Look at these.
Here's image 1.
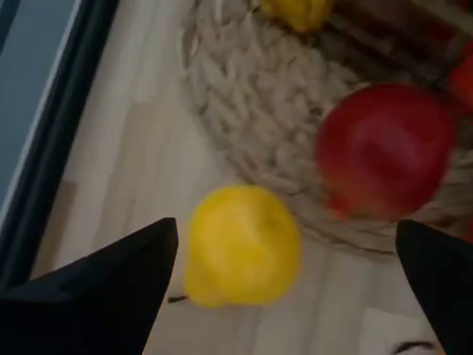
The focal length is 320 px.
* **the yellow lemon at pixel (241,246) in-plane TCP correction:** Left by 0.9 in, down by 1.5 in
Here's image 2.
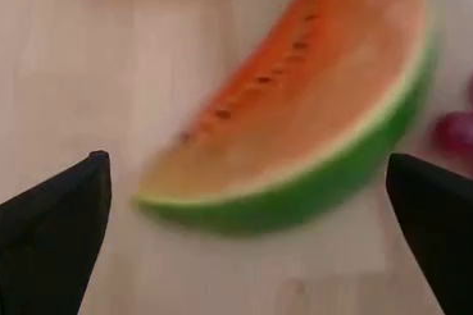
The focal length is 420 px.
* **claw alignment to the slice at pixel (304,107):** Right by 0.7 in, up by 0.2 in
